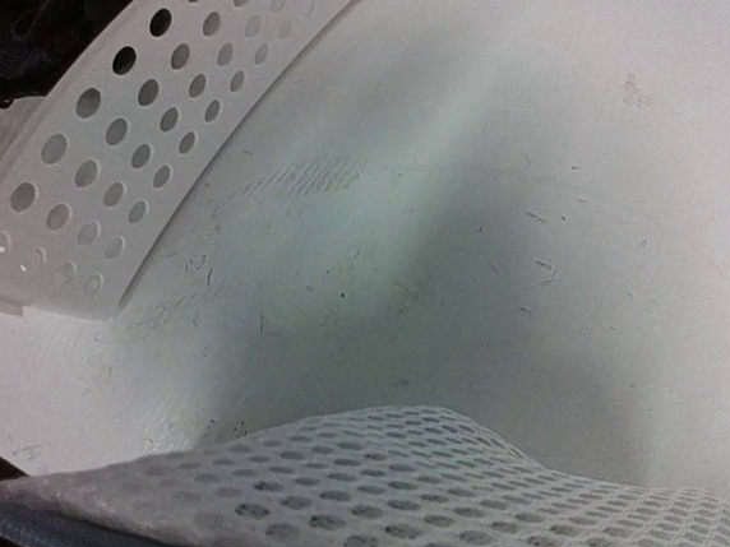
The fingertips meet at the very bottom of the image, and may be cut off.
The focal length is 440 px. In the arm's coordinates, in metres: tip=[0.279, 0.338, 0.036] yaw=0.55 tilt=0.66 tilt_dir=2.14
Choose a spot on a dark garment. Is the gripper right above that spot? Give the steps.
Dark garment: at (78, 22)
Spot straight below the gripper: (404, 489)
Error right in the picture ≈ -0.101 m
Error up in the picture ≈ 0.141 m
Picture right, in the arm's axes = (cos(yaw), sin(yaw)) = (cos(0.55), sin(0.55)) = (0.853, 0.523)
Picture up, in the arm's axes = (-sin(yaw), cos(yaw)) = (-0.523, 0.853)
Move = error right · picture right + error up · picture up = -0.101 · (0.853, 0.523) + 0.141 · (-0.523, 0.853) = (-0.160, 0.067) m
New position = tip + move = (0.279, 0.338) + (-0.160, 0.067) = (0.119, 0.405) m
Length of the move = √((-0.160)² + 0.067²) = 0.173 m
Lined up (within 0.02 m)? 0.173 ≥ 0.02, so no
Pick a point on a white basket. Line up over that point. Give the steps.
White basket: at (106, 158)
Spot straight below the gripper: (404, 489)
Error right in the picture ≈ -0.084 m
Error up in the picture ≈ 0.095 m
Picture right, in the arm's axes = (cos(yaw), sin(yaw)) = (cos(0.55), sin(0.55)) = (0.853, 0.523)
Picture up, in the arm's axes = (-sin(yaw), cos(yaw)) = (-0.523, 0.853)
Move = error right · picture right + error up · picture up = -0.084 · (0.853, 0.523) + 0.095 · (-0.523, 0.853) = (-0.121, 0.037) m
New position = tip + move = (0.279, 0.338) + (-0.121, 0.037) = (0.158, 0.375) m
Length of the move = √((-0.121)² + 0.037²) = 0.127 m
Lined up before the move (within 0.02 m)? 0.127 ≥ 0.02, so no
